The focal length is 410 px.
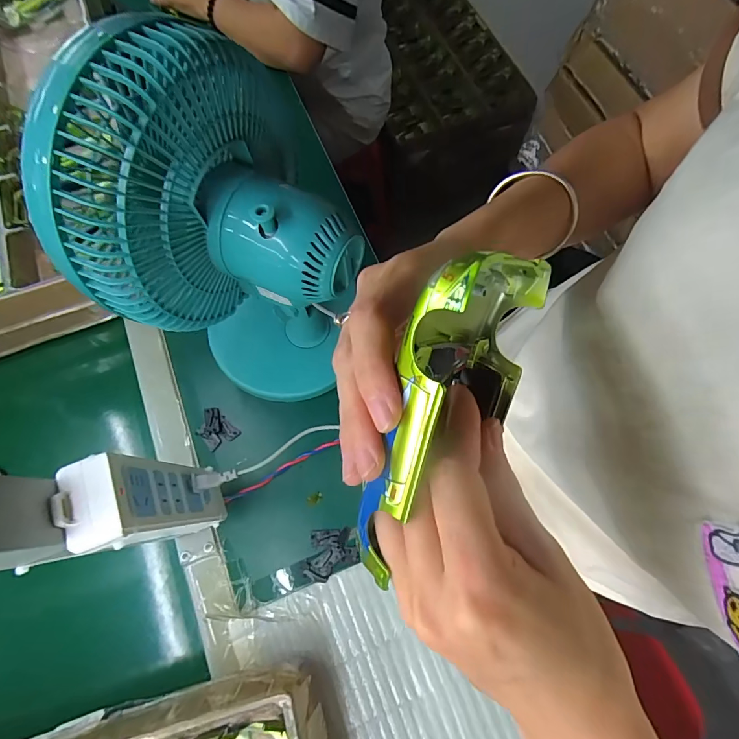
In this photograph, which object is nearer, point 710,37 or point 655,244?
point 655,244

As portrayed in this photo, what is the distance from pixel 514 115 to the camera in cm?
125.4

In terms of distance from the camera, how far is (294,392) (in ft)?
1.594

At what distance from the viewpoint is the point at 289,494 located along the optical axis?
46.5 centimetres

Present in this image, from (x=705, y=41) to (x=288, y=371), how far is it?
0.516m

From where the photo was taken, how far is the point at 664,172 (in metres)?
0.270

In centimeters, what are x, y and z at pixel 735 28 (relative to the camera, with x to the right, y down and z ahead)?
(18.5, -17.3, 20.6)

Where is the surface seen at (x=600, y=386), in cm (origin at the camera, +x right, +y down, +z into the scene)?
(12.9, 1.0, 22.9)

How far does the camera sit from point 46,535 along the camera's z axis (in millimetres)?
229

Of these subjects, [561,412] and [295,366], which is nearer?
[561,412]

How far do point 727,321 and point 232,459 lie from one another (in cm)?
45.3

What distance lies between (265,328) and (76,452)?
0.922 feet

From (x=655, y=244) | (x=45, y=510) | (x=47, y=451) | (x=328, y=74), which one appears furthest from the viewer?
(x=328, y=74)

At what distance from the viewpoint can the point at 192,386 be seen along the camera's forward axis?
501mm

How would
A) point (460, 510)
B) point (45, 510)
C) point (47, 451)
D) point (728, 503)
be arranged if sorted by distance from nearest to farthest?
point (460, 510)
point (728, 503)
point (45, 510)
point (47, 451)

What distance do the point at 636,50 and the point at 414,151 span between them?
843 millimetres

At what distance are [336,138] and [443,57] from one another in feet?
2.330

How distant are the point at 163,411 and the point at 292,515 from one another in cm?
19.8

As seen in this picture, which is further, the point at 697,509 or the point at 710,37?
the point at 710,37

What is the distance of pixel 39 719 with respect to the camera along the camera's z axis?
0.462 meters

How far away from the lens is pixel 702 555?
17.1 cm

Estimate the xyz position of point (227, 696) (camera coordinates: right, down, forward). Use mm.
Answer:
(-116, 266, 334)

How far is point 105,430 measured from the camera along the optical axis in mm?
534
